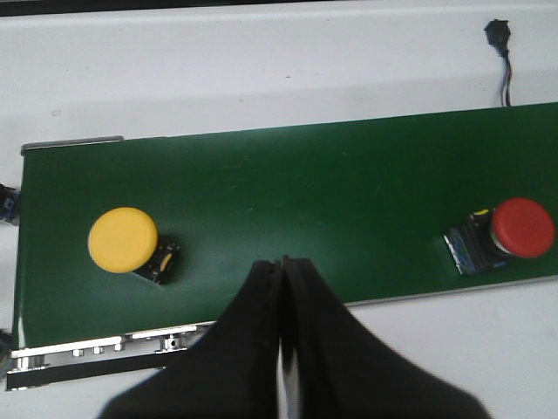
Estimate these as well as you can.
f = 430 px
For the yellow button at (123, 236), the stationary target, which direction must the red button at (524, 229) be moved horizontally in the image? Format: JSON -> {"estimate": "left"}
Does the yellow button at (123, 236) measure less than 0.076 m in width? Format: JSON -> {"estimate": true}
